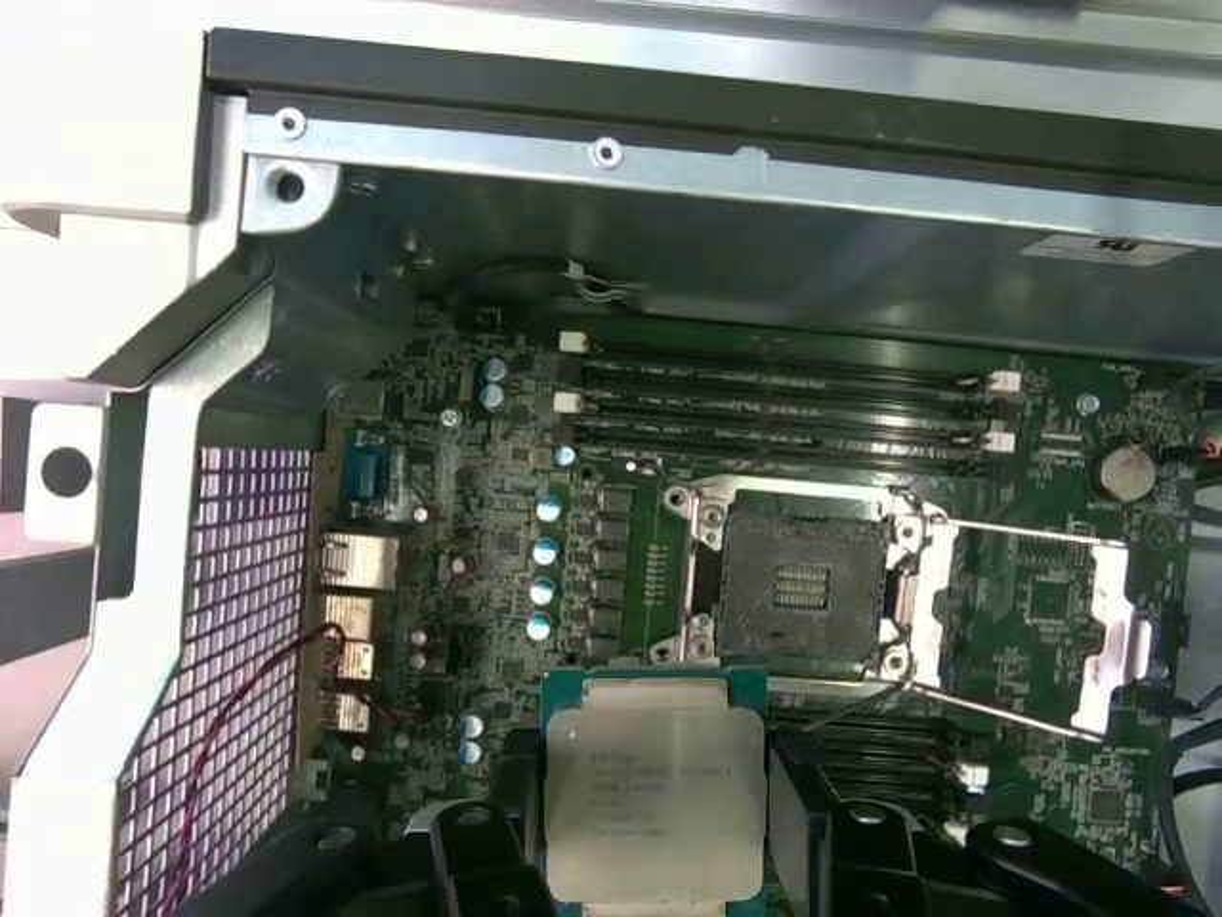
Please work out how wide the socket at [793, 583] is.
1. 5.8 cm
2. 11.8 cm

1.

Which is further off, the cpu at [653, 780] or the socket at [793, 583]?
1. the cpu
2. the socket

2.

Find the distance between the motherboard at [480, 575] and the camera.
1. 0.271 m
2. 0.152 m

1.

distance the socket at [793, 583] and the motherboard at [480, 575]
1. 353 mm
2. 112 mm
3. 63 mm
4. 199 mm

2.

